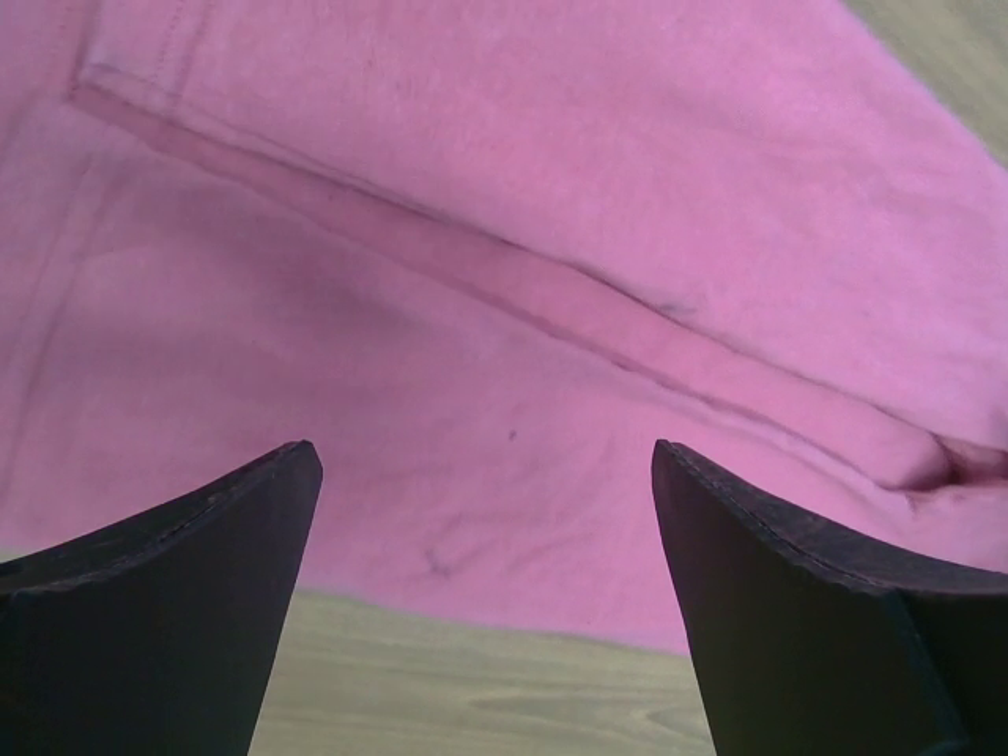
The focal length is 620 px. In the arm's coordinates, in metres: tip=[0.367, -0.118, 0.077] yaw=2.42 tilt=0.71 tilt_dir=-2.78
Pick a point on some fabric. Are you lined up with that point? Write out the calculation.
Fabric: pixel (484, 248)
Spot straight below the gripper: (422, 391)
Gap right in the image: about 0.021 m
Gap up in the image: about 0.046 m
Image right, in the arm's axes = (cos(yaw), sin(yaw)) = (cos(2.42), sin(2.42)) = (-0.751, 0.661)
Image up, in the arm's axes = (-sin(yaw), cos(yaw)) = (-0.661, -0.751)
Move = gap right * image right + gap up * image up = 0.021 * (-0.751, 0.661) + 0.046 * (-0.661, -0.751) = (-0.046, -0.021) m
Goal = tip + move = (0.367, -0.118) + (-0.046, -0.021) = (0.321, -0.139) m
Length of the move = sqrt((-0.046)^2 + (-0.021)^2) = 0.051 m
Lined up (within 0.02 m)? 0.051 >= 0.02, so no
